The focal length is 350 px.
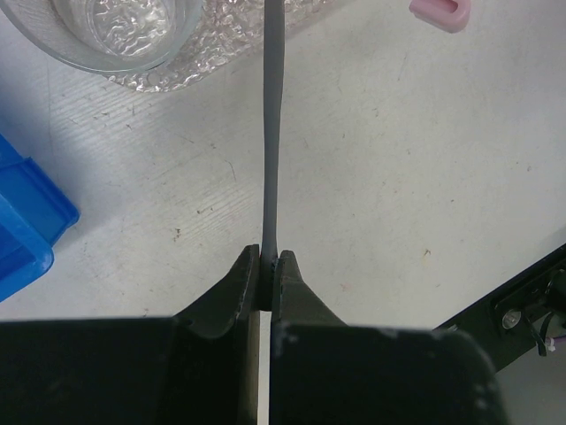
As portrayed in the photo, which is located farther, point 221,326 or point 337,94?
point 337,94

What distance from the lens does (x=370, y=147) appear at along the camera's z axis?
32.1 centimetres

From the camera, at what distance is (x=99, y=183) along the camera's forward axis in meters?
0.27

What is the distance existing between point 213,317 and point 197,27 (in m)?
0.24

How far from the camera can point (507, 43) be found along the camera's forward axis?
32.9 cm

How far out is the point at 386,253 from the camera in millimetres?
365

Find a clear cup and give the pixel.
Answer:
[115,27]

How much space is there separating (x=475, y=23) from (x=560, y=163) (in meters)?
0.20

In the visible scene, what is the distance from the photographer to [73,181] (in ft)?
0.85

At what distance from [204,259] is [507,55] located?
1.139ft

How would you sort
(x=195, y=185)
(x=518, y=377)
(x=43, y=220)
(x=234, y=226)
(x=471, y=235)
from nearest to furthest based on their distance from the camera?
(x=43, y=220) → (x=195, y=185) → (x=234, y=226) → (x=471, y=235) → (x=518, y=377)

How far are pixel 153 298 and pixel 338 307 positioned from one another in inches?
7.31

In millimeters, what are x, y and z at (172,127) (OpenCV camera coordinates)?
(-85, -69, 269)

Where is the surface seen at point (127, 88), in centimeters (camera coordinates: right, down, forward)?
(-11.2, -9.4, 25.2)

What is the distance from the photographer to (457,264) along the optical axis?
39.8 cm

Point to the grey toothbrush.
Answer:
(272, 133)

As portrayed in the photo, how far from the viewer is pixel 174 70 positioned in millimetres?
256

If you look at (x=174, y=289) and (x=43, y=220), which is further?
(x=174, y=289)

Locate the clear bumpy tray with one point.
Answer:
(233,37)

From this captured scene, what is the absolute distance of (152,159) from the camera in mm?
272
